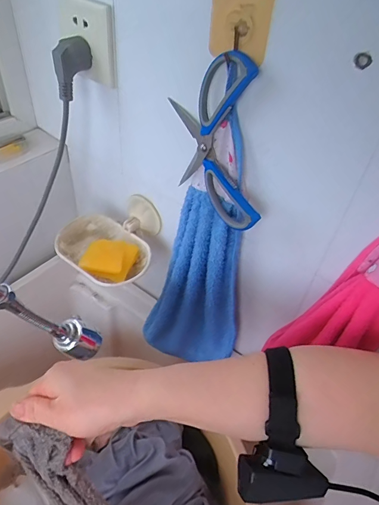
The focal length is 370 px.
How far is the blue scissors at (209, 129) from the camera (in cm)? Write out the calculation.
Edge pixels: (234, 50), (236, 230)
Real span parallel to the image plane ≈ 18.5 cm
Span in pixels = √((236 − 234)² + (230 − 50)²) = 180 px
Distance from the camera = focal length × real span ÷ span in pixels = 370 × 18.5 ÷ 180 = 38.0 cm
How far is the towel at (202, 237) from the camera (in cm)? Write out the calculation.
Edge pixels: (236, 108), (159, 350)
Real span parallel to the image plane ≈ 33.3 cm
Span in pixels = √((236 − 159)² + (350 − 108)²) = 254 px
Distance from the camera = focal length × real span ÷ span in pixels = 370 × 33.3 ÷ 254 = 48.5 cm
